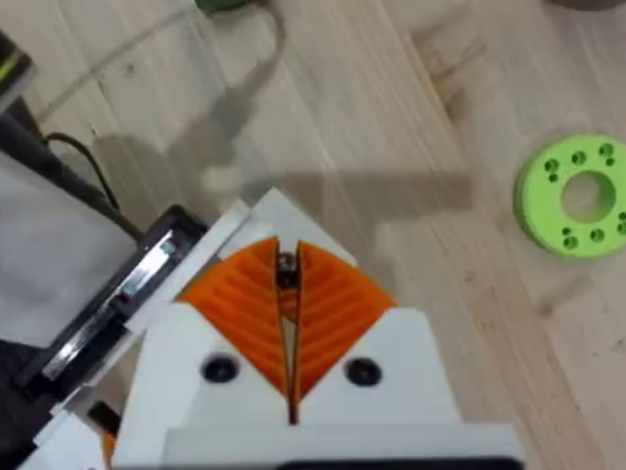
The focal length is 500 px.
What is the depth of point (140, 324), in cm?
20.5
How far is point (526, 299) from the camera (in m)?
0.38
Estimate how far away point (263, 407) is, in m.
0.11
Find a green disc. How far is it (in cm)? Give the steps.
Location: (589, 156)
Edge pixels: (582, 135), (582, 257)
Size in pixels = 257 - 135 = 122 px
Physical size: about 8.6 cm
Distance = focal length * physical size / size in pixels = 500 * 8.6 / 122 = 35.2 cm
